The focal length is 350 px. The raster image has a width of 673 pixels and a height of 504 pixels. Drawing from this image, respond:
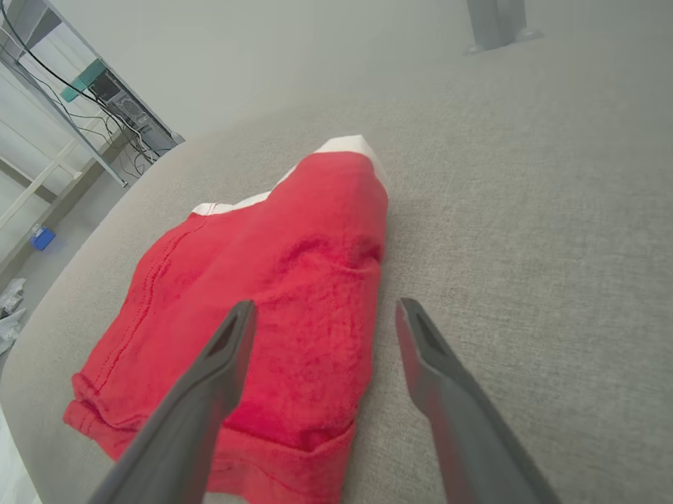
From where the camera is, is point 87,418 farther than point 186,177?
No

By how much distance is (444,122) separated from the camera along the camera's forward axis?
253mm

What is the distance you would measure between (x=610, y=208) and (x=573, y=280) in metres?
0.041

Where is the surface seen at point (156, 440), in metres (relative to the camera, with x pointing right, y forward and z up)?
(-0.032, 0.059, -0.034)

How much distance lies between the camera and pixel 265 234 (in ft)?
0.530

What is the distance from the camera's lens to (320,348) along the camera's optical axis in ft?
0.435

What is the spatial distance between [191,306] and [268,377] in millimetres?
57

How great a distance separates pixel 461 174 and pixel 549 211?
0.184 ft

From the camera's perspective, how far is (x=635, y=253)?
13.3cm

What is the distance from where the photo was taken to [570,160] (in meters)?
0.176

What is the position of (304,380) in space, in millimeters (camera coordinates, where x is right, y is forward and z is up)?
(-12, 128, -48)

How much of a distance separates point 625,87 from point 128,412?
1.018ft

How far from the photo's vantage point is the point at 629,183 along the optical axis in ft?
0.504

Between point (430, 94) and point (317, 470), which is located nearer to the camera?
point (317, 470)

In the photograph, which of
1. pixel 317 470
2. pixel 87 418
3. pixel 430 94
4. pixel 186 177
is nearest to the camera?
pixel 317 470

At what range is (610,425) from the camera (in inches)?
4.13

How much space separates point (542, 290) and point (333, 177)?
3.90 inches

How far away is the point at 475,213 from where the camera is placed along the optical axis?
0.588ft

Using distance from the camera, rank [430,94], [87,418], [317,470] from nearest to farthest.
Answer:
[317,470], [87,418], [430,94]

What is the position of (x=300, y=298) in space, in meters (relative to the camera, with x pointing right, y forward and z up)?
(-0.015, 0.141, -0.019)

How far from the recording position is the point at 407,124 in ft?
0.900

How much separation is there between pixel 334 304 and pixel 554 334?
8.1 cm

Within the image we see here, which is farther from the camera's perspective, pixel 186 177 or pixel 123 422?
pixel 186 177
